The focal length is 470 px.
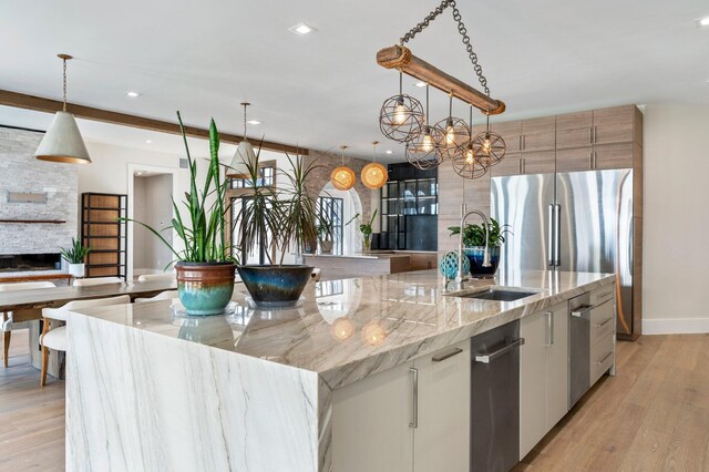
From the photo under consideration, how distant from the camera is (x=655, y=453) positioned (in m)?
2.50

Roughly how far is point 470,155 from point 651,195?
353 cm

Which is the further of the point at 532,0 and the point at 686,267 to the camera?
the point at 686,267

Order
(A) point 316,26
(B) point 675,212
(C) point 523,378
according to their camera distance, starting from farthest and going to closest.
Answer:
(B) point 675,212 → (A) point 316,26 → (C) point 523,378

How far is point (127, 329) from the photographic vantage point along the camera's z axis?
1.60 m

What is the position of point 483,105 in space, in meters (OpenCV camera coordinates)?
(0.85, -0.86, 3.13)

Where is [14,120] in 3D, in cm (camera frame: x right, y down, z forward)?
(-489, -167, 684)

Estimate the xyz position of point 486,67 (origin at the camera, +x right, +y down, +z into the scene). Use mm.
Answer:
(1179, -1505, 4227)

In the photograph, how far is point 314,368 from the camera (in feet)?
3.69

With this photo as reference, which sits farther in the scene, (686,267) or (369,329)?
(686,267)

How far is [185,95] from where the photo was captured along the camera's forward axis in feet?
16.9

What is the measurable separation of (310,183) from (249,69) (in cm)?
460

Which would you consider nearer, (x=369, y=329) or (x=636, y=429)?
(x=369, y=329)

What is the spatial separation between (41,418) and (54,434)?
0.34 m

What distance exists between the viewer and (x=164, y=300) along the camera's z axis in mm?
2227

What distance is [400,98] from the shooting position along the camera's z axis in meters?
2.62

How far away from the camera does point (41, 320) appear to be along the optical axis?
13.5 feet

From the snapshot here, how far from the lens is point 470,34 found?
3518 millimetres

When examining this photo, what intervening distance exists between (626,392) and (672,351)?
172 cm

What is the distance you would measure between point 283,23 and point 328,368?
2906 mm

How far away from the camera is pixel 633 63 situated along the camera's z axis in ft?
13.5

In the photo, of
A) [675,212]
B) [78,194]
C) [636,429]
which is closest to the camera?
[636,429]

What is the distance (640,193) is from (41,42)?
6139mm
